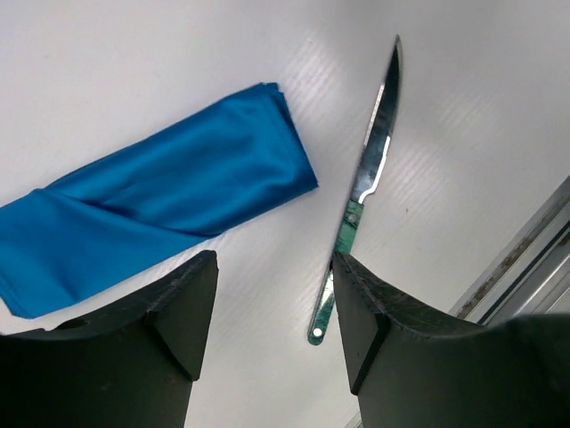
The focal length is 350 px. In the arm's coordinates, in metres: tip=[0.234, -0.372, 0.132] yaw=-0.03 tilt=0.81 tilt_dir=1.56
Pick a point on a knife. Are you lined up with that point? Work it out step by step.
Knife: pixel (378, 135)
Where the gripper would land, going straight down: (283, 228)
Gap right in the image: about 0.072 m
Gap up in the image: about 0.067 m
Image right, in the arm's axes = (cos(yaw), sin(yaw)) = (cos(-0.03), sin(-0.03)) = (1.000, -0.030)
Image up, in the arm's axes = (-sin(yaw), cos(yaw)) = (0.030, 1.000)
Move = gap right * image right + gap up * image up = 0.072 * (1.000, -0.030) + 0.067 * (0.030, 1.000) = (0.074, 0.065) m
New position = tip + move = (0.234, -0.372) + (0.074, 0.065) = (0.308, -0.307) m
Length of the move = sqrt(0.074^2 + 0.065^2) = 0.098 m
Lined up (within 0.02 m)? 0.098 >= 0.02, so no
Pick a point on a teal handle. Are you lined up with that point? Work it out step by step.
Teal handle: pixel (353, 213)
Where the gripper would land, going straight down: (283, 228)
Gap right in the image: about 0.053 m
Gap up in the image: about 0.011 m
Image right, in the arm's axes = (cos(yaw), sin(yaw)) = (cos(-0.03), sin(-0.03)) = (1.000, -0.030)
Image up, in the arm's axes = (-sin(yaw), cos(yaw)) = (0.030, 1.000)
Move = gap right * image right + gap up * image up = 0.053 * (1.000, -0.030) + 0.011 * (0.030, 1.000) = (0.053, 0.009) m
New position = tip + move = (0.234, -0.372) + (0.053, 0.009) = (0.287, -0.363) m
Length of the move = sqrt(0.053^2 + 0.009^2) = 0.054 m
Lined up (within 0.02 m)? 0.054 >= 0.02, so no
